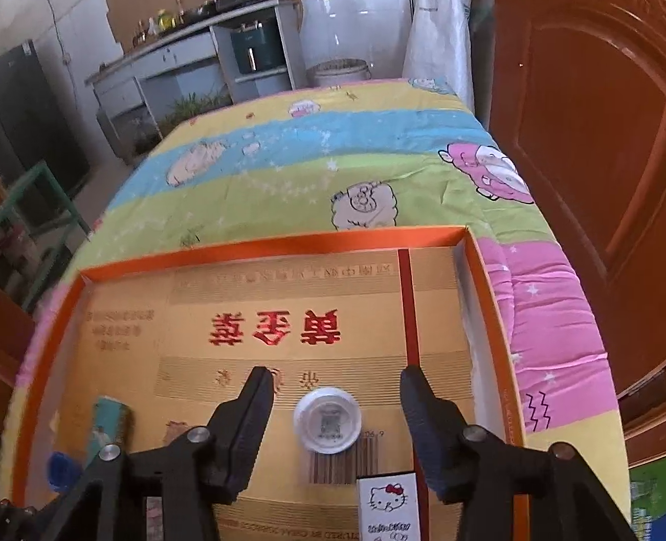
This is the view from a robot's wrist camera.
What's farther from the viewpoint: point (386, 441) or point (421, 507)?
point (386, 441)
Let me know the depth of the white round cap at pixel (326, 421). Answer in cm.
12.8cm
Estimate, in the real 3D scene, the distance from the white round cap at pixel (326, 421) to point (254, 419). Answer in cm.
4.9cm
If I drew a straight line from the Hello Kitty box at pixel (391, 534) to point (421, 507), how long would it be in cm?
2.0cm
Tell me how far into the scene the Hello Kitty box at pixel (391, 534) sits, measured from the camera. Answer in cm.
8.9cm
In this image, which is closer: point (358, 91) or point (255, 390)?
point (255, 390)
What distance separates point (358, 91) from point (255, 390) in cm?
45.4cm
